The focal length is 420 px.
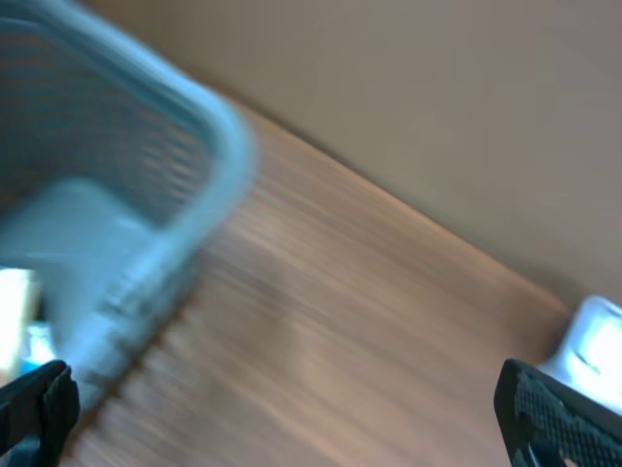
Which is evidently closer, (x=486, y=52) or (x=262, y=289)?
(x=486, y=52)

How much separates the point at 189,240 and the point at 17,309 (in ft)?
0.88

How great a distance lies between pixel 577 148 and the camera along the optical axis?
0.49 meters

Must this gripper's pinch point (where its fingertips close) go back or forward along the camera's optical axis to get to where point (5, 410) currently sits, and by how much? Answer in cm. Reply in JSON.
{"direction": "back", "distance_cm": 2.5}

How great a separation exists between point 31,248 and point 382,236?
0.47 m

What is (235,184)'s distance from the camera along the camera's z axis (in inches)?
12.04

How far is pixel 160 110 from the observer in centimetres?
35.6

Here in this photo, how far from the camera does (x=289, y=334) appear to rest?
1.803ft

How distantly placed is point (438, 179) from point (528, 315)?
9.58 inches

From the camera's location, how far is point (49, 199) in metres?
0.52

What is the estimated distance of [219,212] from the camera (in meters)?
0.30

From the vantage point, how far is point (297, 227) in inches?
24.41

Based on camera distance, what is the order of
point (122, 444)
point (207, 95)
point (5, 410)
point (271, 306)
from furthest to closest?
1. point (271, 306)
2. point (122, 444)
3. point (207, 95)
4. point (5, 410)

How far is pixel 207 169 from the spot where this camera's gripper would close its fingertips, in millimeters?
290

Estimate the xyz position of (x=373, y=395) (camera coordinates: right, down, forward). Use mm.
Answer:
(80, 206, 540)

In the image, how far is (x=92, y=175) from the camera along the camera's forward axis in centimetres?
53.1

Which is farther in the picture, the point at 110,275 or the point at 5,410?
the point at 110,275

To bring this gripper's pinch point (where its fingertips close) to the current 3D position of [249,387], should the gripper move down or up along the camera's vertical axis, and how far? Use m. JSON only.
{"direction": "down", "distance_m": 0.154}

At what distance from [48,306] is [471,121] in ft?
1.81

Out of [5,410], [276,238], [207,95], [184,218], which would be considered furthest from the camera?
[276,238]

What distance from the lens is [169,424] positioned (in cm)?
47.2

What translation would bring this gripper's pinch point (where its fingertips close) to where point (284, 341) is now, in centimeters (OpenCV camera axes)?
(-2.9, 10.6, 44.9)

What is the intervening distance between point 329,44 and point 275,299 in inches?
13.37

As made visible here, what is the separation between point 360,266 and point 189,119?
0.35 metres

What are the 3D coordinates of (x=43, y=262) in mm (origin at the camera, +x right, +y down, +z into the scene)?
(-322, 35, 486)

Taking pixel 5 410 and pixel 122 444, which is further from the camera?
pixel 122 444

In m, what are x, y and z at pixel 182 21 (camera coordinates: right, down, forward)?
(-0.199, -0.327, 0.635)
